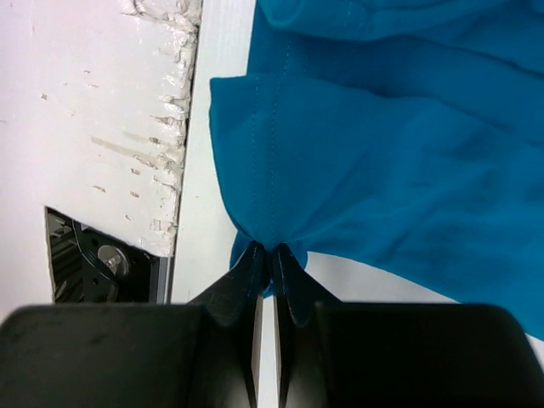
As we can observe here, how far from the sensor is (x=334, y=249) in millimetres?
190

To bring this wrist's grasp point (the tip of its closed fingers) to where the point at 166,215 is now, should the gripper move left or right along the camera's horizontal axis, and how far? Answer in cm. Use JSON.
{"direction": "left", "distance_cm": 7.3}

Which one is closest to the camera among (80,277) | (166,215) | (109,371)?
(109,371)

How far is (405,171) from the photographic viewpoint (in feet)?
0.544

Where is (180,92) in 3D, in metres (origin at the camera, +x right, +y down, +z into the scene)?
(-0.053, -0.067, 0.202)

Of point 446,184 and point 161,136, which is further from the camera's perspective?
point 161,136

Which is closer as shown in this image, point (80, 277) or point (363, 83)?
point (363, 83)

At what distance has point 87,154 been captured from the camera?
243mm

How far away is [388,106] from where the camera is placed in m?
0.157

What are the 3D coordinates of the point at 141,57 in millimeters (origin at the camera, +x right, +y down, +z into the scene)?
(-78, -88, 202)

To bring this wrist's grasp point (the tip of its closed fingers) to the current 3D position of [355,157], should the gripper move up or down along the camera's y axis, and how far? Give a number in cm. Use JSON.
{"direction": "up", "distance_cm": 4.2}

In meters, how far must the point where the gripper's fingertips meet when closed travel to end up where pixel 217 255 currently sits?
0.098

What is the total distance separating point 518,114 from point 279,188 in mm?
115

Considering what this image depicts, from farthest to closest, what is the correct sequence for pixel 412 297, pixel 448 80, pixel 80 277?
pixel 80 277 → pixel 412 297 → pixel 448 80

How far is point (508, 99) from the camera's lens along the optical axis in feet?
0.492

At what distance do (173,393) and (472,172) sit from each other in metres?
0.169

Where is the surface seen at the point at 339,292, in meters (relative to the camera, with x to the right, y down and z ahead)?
(0.045, 0.058, 0.215)

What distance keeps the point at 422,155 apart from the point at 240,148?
9.0 cm

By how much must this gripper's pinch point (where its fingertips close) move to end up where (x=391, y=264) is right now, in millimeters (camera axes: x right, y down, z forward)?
(69, 14, 39)

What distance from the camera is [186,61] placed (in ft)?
0.635

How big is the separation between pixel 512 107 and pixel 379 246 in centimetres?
9.1

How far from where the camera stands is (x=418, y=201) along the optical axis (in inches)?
6.59

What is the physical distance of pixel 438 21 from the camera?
138 millimetres

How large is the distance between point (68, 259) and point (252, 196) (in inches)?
9.32

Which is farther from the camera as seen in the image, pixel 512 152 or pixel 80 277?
pixel 80 277

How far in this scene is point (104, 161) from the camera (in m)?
0.239

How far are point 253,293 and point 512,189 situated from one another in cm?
14.1
